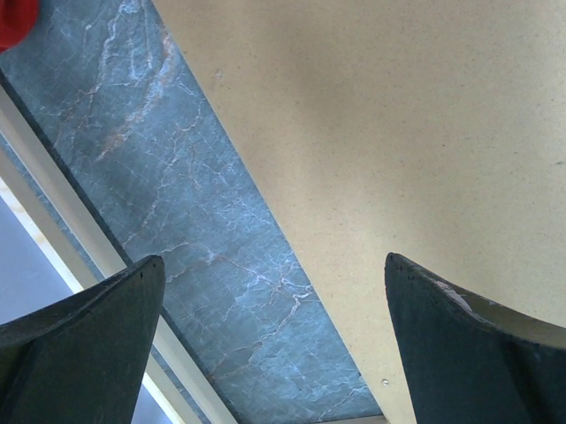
### Can you measure point 539,288 to point 48,159 in mm? A rough figure will do. Digits only.
321

### Find the distance between point 539,288 and the camera. Report lengths in mm. A rough figure will do. Digits only.
220

### At what distance from the camera does point 548,71 appear in mm? A rough figure will do. Digits only.
176

### Camera-to-point 256,247 range in mm? A rough figure will do. Digits only.
257

### Please tell me whether point 110,361 or point 48,159 is farther from the camera.
point 48,159

